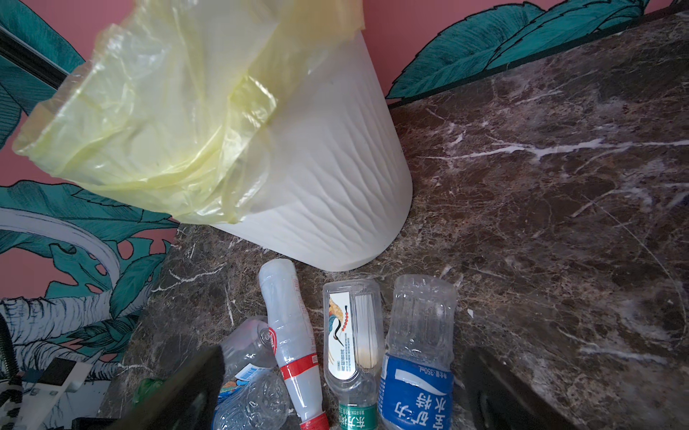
Splitting the picture with one vertical line so the red-banded bottle near column 294, row 334 and the blue-label bottle near column 417, row 372 land on different sides, which side gets the red-banded bottle near column 294, row 334: right or left?
Left.
In a left-right flipped copy of this image, is the gripper to the right or left of the red-banded bottle near column 294, row 334?
Left.
Is it true that the red-banded bottle near column 294, row 334 is closer to the camera than the blue-label bottle near column 417, row 372?
No.
